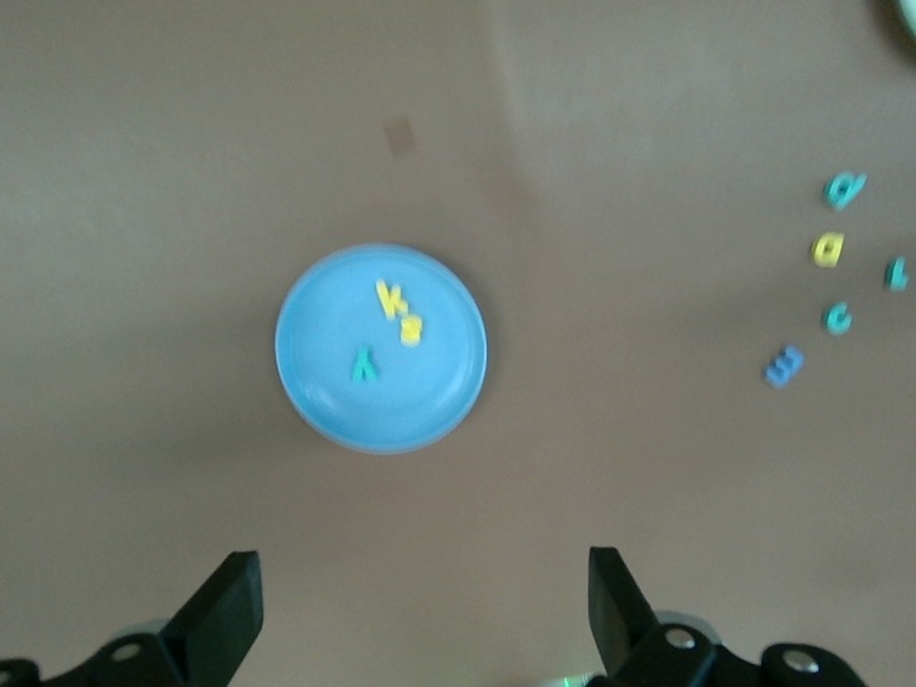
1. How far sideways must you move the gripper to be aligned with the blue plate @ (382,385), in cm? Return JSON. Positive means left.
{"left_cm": 6.9}
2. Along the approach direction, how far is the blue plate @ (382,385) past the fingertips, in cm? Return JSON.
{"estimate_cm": 38.4}
